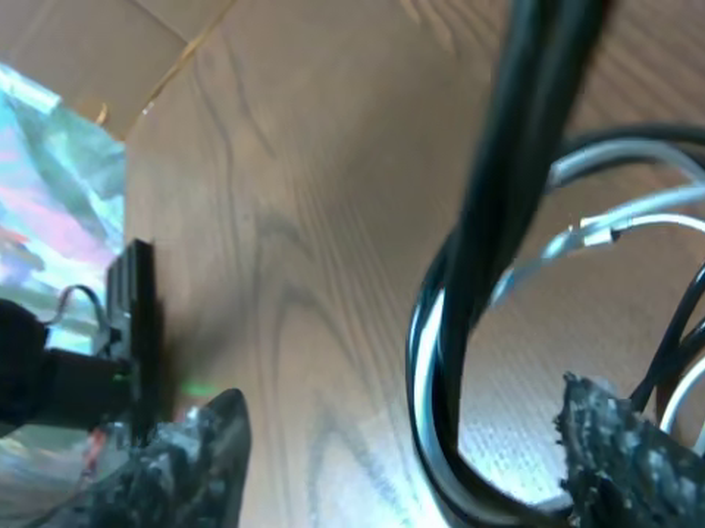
- Is the distance from the camera to the point at column 160, row 451 greater than the distance to the point at column 297, row 147?
- No.
- What's the z-distance of the point at column 84, row 335 from the camera? Answer in cm.
- Around 116.6 cm.
- What's the spatial distance between the point at column 225, row 288 and the point at column 112, row 402? Answer in cm.
- approx 13.6 cm
- What distance separates the point at column 112, row 402 from the camera? Answer in cm.
- 43.0 cm, roughly.
- How much distance lies between the point at column 297, row 147 and the point at column 160, row 451, point to point? Answer in cm.
- Looks like 40.5 cm.
- Let me check the distance from the point at column 351, row 185 to the point at column 84, row 335. Answer in cm.
- I get 103.1 cm.
- What's the z-distance of the point at column 225, row 288 from the camera? Answer in cm.
- About 44.5 cm from the camera.
- From where this photo was taken, how far away is the point at column 250, row 137? Answer in cm.
- I'd estimate 53.3 cm.
